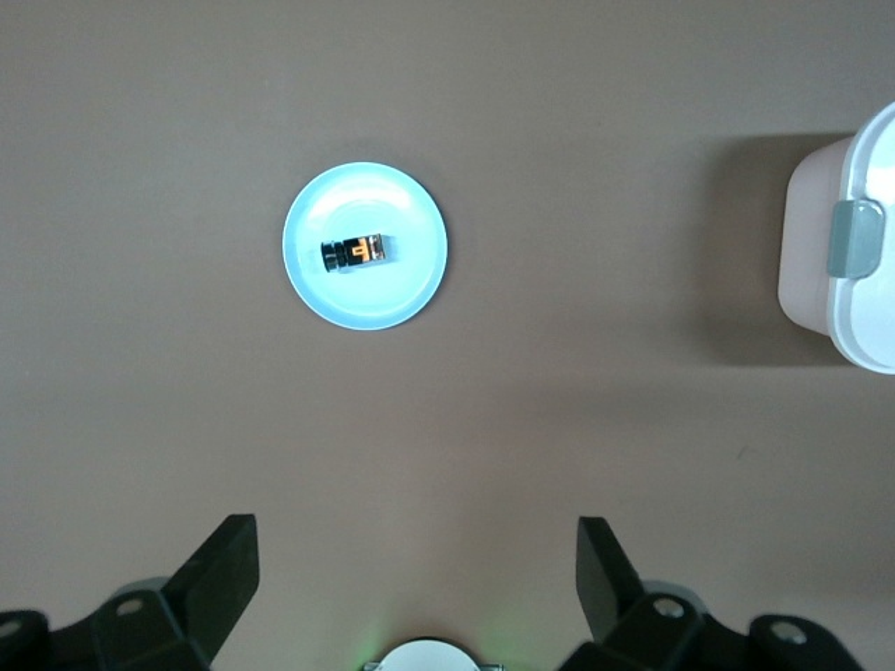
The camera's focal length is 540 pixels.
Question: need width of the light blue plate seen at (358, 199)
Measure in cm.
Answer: 18.4 centimetres

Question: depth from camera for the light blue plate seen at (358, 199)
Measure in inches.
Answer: 23.8 inches

